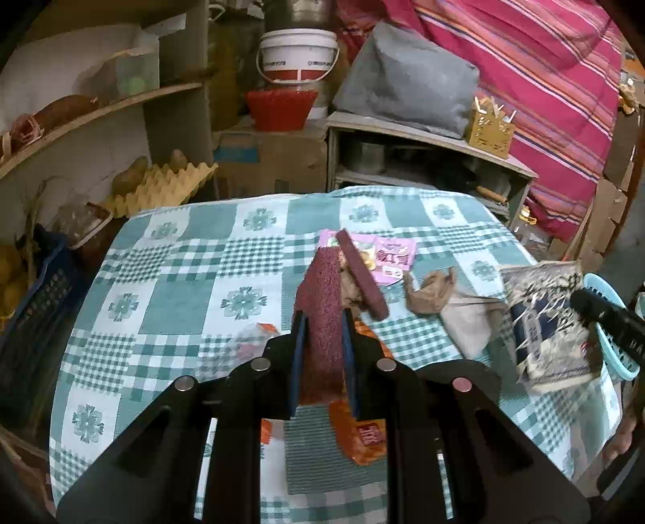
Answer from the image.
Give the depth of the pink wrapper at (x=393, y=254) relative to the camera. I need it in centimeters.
29.8
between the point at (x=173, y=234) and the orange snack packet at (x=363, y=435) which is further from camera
point at (x=173, y=234)
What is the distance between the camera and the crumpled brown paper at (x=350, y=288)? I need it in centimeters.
21.5
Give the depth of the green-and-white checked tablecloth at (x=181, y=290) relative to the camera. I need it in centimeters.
25.1
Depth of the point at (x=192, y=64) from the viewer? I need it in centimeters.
45.5
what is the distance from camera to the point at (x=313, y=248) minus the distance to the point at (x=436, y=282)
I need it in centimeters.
10.3
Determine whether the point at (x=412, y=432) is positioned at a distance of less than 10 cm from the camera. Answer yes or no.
Yes
